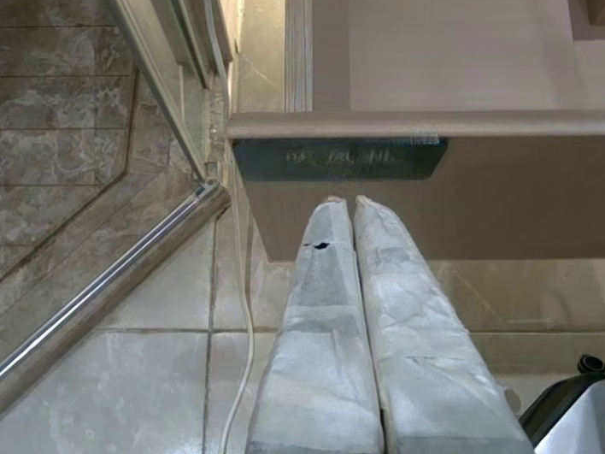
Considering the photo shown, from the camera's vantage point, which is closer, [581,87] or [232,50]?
[581,87]

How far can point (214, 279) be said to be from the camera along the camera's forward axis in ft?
2.12

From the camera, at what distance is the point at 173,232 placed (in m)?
0.64

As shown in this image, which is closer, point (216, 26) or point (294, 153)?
point (294, 153)

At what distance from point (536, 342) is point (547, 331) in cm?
1.9

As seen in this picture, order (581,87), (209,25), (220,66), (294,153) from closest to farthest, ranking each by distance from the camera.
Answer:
(294,153)
(581,87)
(209,25)
(220,66)

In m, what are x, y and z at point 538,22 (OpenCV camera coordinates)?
(0.195, -0.169, 0.463)

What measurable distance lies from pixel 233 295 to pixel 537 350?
1.167 ft

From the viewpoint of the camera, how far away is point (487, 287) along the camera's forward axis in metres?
0.65

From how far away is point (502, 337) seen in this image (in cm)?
63.8

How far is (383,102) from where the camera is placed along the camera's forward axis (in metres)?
0.44

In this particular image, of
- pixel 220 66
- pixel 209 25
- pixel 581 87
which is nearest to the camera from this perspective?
pixel 581 87

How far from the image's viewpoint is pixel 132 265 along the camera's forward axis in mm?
631

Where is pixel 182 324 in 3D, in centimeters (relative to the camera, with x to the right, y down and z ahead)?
(-13.8, 11.0, 62.8)

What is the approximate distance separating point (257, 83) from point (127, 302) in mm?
316

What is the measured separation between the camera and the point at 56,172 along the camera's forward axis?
66.3 cm

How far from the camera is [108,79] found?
705 millimetres

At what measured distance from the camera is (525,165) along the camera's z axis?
25.1cm

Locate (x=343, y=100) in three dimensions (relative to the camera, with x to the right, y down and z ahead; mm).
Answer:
(32, -101, 446)

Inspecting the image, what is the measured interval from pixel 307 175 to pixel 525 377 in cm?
48.6

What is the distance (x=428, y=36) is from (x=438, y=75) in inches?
1.44

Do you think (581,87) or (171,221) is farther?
(171,221)

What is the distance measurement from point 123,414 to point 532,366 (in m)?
0.46
